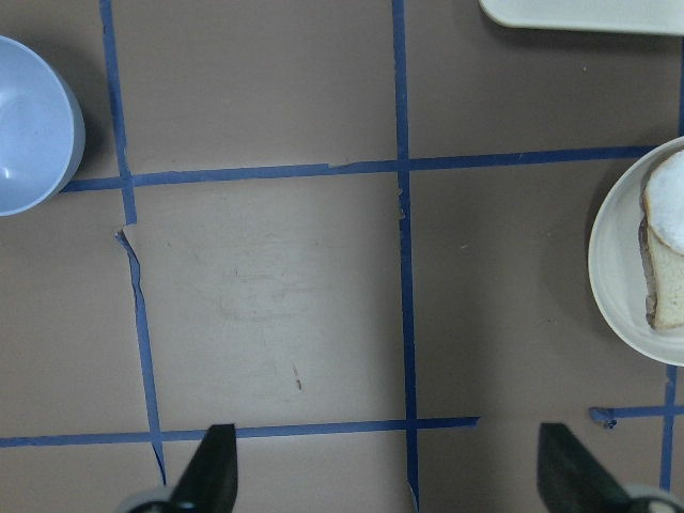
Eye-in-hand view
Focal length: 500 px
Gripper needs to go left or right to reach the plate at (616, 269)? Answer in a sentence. In the photo, the plate at (616, 269) is found to the right of the gripper.
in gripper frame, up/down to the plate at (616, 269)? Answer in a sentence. In the gripper frame, the vertical correction needed to align with the plate at (616, 269) is 0.6 inches up.
